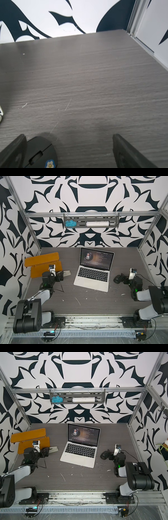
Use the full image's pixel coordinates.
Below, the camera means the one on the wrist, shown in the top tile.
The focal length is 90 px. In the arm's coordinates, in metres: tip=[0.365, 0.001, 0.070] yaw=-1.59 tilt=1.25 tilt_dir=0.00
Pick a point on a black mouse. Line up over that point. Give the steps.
Black mouse: at (41, 151)
Going straight down, the gripper lands at: (74, 152)
Offset right in the image ≈ -0.047 m
Offset up in the image ≈ 0.002 m
Image right, in the arm's axes = (cos(yaw), sin(yaw)) = (cos(-1.59), sin(-1.59)) = (-0.019, -1.000)
Image up, in the arm's axes = (-sin(yaw), cos(yaw)) = (1.000, -0.019)
Move = offset right · image right + offset up · image up = -0.047 · (-0.019, -1.000) + 0.002 · (1.000, -0.019) = (0.003, 0.047) m
Goal = tip + move = (0.365, 0.001) + (0.003, 0.047) = (0.368, 0.048) m
Length of the move = √(0.003² + 0.047²) = 0.047 m
Already lined up (within 0.02 m)? 0.047 ≥ 0.02, so no
